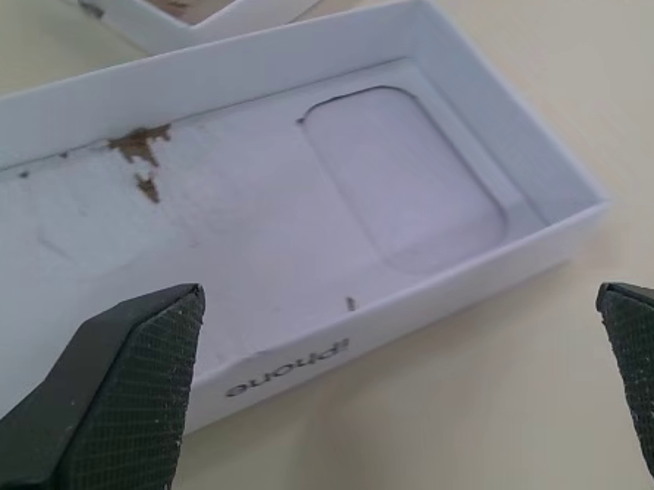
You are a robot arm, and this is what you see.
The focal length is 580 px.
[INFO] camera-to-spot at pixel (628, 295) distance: 93 mm
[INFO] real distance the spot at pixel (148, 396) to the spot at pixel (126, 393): 6 mm
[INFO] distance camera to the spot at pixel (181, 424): 87 mm
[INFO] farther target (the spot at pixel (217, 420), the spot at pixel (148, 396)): the spot at pixel (217, 420)
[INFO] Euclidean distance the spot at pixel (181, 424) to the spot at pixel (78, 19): 209 mm
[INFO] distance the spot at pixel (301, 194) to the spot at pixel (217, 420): 80 mm
